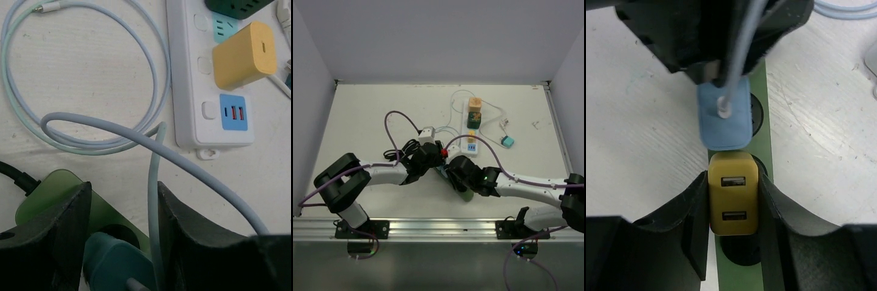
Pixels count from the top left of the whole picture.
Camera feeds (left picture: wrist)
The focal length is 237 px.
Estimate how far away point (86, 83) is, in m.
0.191
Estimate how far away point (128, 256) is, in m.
0.115
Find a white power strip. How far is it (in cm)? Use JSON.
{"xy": [182, 91], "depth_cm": 21.0}
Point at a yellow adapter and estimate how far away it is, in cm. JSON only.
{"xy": [243, 55], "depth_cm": 18.6}
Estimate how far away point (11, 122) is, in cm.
16.5
